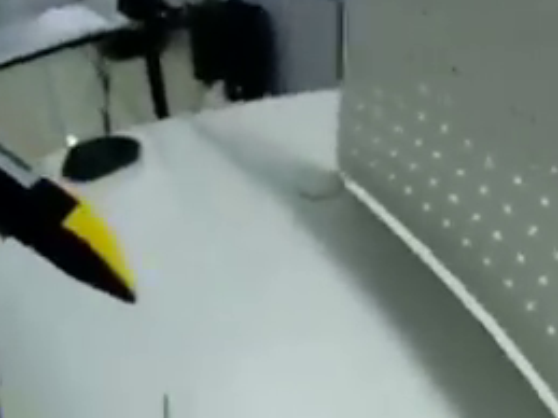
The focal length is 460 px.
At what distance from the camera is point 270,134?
0.603m

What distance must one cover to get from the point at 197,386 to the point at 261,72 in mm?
2642

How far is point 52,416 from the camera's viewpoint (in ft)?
0.837

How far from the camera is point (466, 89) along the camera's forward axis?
0.324 meters

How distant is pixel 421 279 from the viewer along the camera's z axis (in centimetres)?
39.6

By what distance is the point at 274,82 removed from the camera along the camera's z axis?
2708mm

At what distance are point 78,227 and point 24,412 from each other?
0.562ft

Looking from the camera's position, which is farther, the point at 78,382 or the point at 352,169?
the point at 352,169

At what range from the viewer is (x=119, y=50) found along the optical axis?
10.069ft

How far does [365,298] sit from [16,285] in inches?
12.04

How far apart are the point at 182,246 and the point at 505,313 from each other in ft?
0.948

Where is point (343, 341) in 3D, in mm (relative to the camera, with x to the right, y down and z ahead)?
(51, 97, 333)

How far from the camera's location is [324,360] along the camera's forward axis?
0.317 m

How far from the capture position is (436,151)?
37.3cm

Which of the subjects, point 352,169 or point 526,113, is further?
point 352,169

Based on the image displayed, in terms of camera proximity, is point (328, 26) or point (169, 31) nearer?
point (328, 26)

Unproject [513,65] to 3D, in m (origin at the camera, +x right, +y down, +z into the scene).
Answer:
(0.166, -0.105, 0.277)

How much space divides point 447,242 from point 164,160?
1.090ft

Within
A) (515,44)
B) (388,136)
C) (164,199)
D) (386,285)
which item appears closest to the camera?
(515,44)

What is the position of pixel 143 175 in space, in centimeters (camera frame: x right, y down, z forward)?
(-15.3, -4.1, 50.8)

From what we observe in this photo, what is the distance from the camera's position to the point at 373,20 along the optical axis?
1.272ft

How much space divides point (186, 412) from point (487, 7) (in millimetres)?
350

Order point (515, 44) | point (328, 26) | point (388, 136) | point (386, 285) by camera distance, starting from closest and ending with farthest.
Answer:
point (515, 44) < point (386, 285) < point (388, 136) < point (328, 26)
